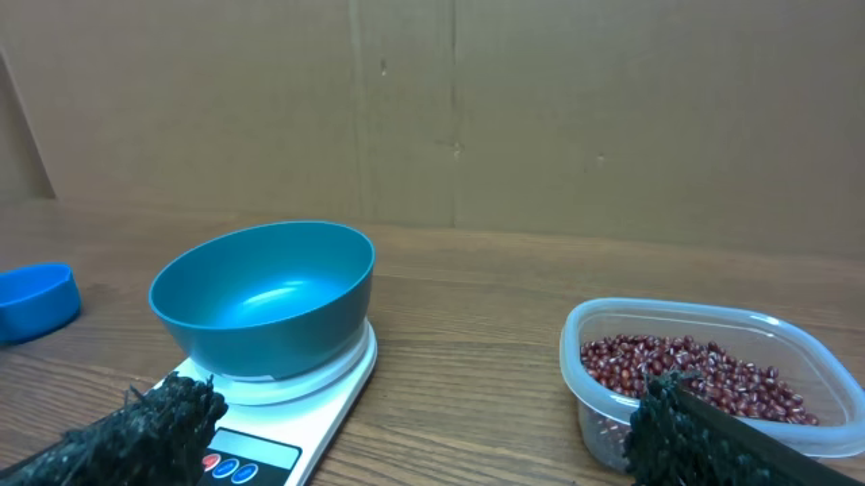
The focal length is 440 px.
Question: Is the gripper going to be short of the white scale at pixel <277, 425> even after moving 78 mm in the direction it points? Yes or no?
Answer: yes

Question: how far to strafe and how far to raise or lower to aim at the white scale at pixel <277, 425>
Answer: It needs 104 mm left and 168 mm down.

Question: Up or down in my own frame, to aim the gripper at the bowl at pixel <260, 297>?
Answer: Move down.

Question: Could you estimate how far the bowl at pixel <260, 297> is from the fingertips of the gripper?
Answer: 349 mm, roughly.

